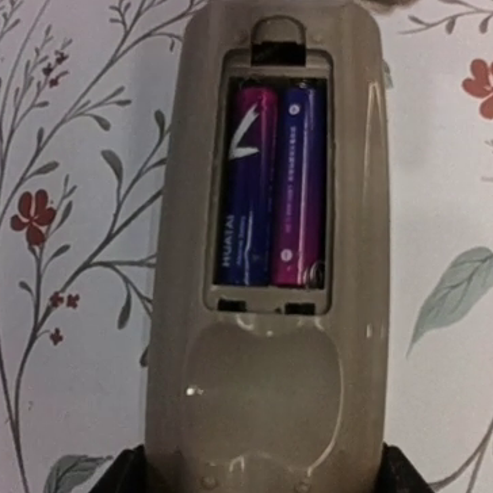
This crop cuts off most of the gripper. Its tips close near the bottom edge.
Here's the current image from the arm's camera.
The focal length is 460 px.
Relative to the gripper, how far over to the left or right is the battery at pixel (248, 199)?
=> Left by 0.2 centimeters
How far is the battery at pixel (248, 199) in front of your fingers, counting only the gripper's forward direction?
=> Roughly 2.1 centimeters
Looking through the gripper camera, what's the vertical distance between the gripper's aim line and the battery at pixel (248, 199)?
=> Up by 5.5 centimeters
